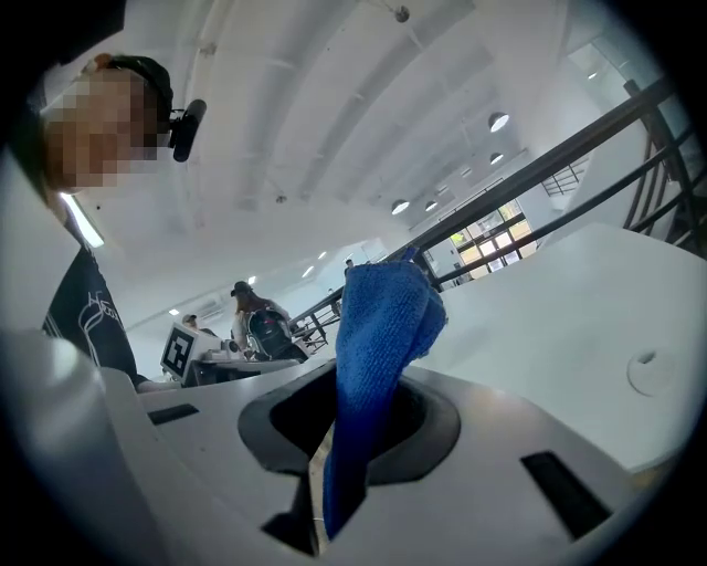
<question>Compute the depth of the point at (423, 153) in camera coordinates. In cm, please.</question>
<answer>The point at (423, 153) lies at roughly 412.3 cm from the camera.</answer>
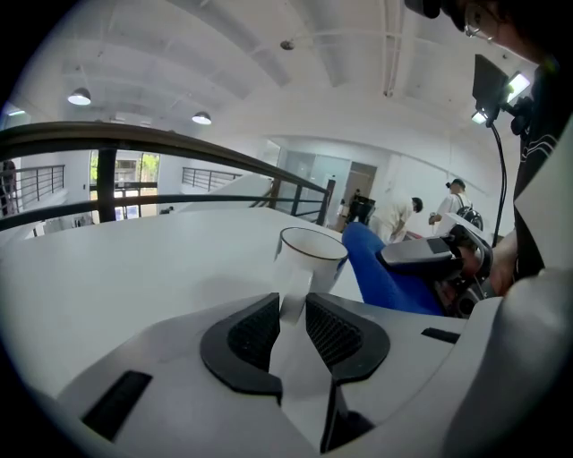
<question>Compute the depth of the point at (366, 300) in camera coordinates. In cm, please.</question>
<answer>The point at (366, 300) lies at roughly 11.0 cm from the camera.</answer>
